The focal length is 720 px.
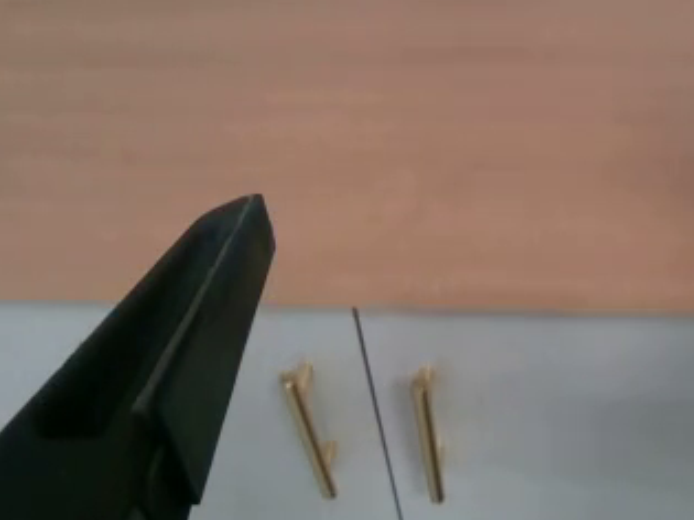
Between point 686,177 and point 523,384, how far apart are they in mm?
174

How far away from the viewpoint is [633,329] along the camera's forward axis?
0.40 m

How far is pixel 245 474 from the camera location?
2.044ft

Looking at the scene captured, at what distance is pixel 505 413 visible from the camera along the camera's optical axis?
49.8 centimetres

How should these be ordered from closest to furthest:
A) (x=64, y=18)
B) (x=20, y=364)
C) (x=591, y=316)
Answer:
(x=591, y=316) < (x=20, y=364) < (x=64, y=18)

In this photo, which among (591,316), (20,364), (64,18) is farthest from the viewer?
(64,18)

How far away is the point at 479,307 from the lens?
15.69 inches

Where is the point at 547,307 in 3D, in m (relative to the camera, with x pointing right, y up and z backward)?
(0.112, -0.027, -0.391)

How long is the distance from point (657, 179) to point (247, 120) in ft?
0.97

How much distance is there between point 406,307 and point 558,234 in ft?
0.33

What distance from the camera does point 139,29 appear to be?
68.2 cm

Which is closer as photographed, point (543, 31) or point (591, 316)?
point (591, 316)

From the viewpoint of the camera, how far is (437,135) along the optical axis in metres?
0.51

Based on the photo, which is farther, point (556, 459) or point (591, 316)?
point (556, 459)

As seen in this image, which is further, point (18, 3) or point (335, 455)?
point (18, 3)

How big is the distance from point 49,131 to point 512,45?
36.3 cm

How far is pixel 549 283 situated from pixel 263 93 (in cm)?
29.2

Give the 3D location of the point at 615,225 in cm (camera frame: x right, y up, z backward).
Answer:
(16.2, 2.0, -41.5)

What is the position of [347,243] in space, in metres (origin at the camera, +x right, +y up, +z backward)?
(0.002, 0.010, -0.435)

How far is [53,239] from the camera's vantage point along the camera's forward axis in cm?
48.1

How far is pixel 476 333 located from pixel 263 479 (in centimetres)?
28.0

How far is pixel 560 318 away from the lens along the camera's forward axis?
1.324 ft

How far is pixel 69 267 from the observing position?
18.08 inches
